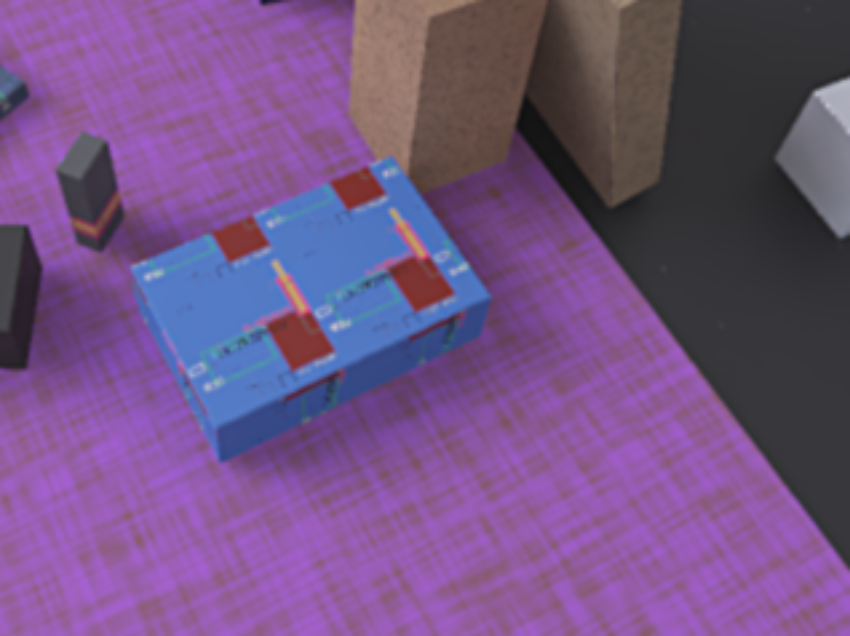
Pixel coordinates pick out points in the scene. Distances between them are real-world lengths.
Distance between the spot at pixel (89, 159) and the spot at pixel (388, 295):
12 cm
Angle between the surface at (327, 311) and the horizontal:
0°
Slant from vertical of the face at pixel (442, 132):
0°
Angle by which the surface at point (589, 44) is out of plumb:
14°
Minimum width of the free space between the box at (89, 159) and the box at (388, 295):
3 cm
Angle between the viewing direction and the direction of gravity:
30°
